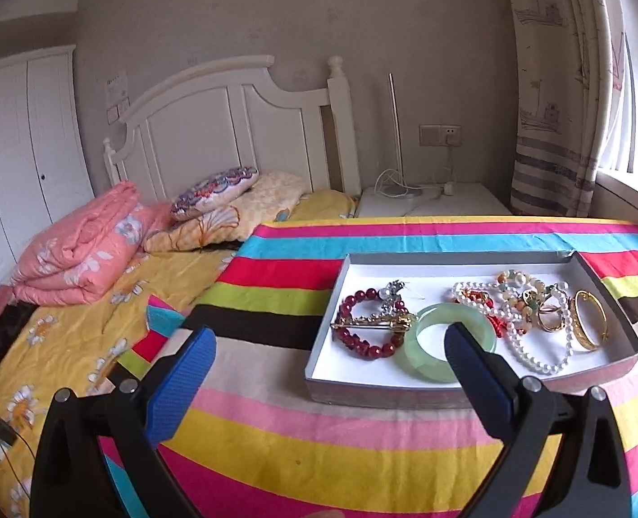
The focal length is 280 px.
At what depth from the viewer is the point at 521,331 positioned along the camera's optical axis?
0.194 meters

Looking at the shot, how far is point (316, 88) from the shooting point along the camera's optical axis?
97.5 centimetres

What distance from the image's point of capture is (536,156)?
2.050 ft

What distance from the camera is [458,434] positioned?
0.468ft

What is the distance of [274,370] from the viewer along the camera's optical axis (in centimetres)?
22.5

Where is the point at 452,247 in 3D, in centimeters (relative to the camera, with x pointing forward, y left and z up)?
(34.7, -18.0, 1.5)

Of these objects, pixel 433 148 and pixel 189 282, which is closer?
pixel 189 282

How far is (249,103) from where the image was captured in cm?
103.0

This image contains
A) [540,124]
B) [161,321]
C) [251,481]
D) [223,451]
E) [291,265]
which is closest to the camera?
[251,481]

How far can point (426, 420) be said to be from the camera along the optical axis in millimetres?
160

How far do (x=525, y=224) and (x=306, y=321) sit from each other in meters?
0.383

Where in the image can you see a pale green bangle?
(425, 348)

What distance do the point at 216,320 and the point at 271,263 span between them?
0.122 m

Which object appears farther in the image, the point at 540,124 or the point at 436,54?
the point at 436,54

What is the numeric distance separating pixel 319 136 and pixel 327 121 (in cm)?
7.3

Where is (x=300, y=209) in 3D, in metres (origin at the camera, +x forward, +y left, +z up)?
(0.998, 0.067, 0.180)

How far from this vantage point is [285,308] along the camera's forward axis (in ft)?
0.973

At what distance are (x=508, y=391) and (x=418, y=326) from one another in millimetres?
162
